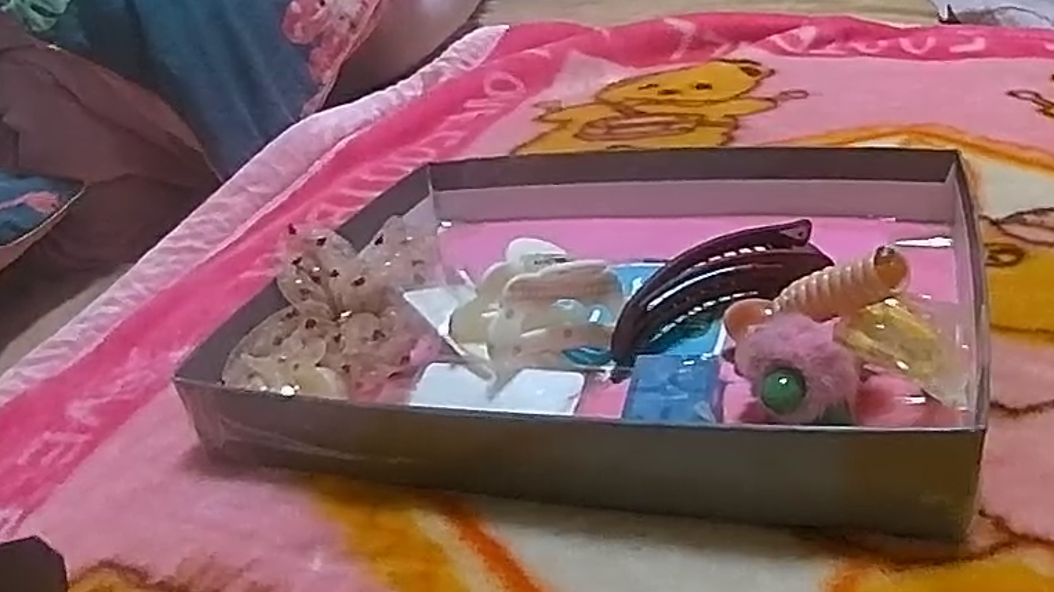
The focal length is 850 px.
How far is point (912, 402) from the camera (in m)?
0.273
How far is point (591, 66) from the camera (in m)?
0.724
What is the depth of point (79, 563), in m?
0.270
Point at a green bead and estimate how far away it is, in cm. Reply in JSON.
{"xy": [777, 385], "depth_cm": 27.0}
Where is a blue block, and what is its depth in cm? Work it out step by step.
Location: (672, 388)
Edges: (630, 386), (721, 389)
Span in pixels = √((721 - 630)² + (389 - 386)²) = 91 px
True span ≈ 2.9 cm
Depth = focal length × true span / span in pixels = 850 × 2.9 / 91 = 27.1 cm
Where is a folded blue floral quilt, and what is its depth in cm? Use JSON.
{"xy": [44, 91], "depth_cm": 52.9}
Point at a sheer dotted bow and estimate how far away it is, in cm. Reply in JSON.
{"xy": [341, 305], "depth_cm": 34.6}
